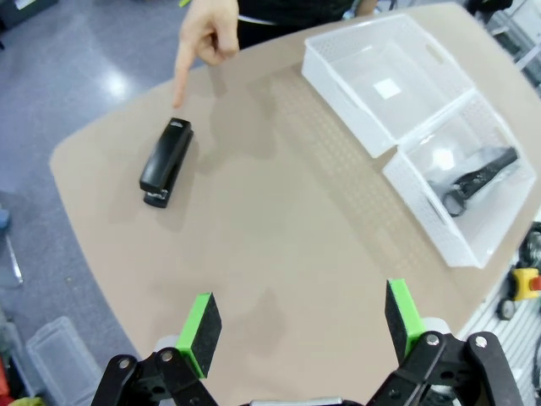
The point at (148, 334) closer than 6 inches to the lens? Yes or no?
no
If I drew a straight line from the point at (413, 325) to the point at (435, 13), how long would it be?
about 36.3 inches
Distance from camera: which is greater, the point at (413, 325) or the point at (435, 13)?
the point at (435, 13)
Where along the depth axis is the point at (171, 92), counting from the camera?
about 17.5 inches
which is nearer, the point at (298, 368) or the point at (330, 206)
the point at (298, 368)
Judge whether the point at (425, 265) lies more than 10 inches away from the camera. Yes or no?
yes
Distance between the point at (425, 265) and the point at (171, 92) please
about 18.9 inches
